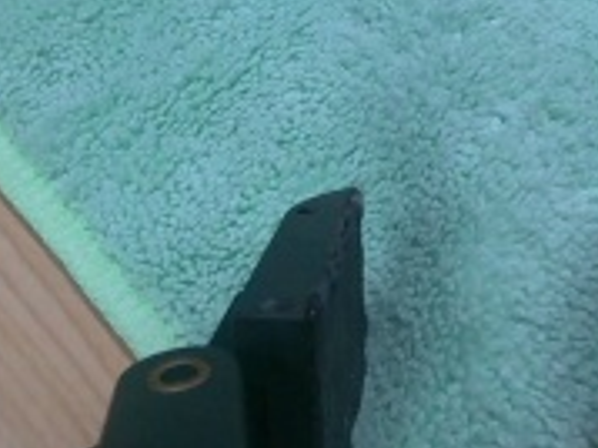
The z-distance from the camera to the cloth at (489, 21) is 12.3cm.
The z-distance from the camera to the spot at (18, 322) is 12.3cm.
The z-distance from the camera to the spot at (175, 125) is 12.2cm.
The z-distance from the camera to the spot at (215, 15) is 13.5cm.
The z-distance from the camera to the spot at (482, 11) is 12.4cm.
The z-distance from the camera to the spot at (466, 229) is 10.2cm.
